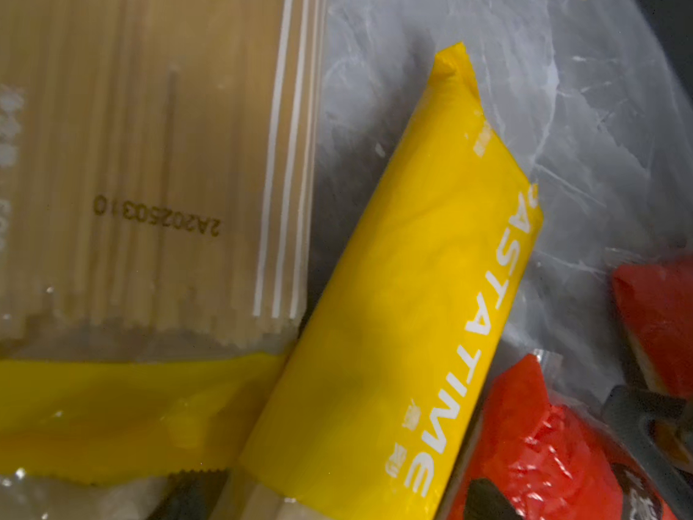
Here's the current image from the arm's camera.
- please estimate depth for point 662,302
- 8.7 inches.
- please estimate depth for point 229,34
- 3.9 inches.
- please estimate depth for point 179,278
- 3.6 inches.
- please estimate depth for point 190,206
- 3.7 inches.
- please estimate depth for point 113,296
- 3.3 inches.
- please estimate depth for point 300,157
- 4.5 inches.
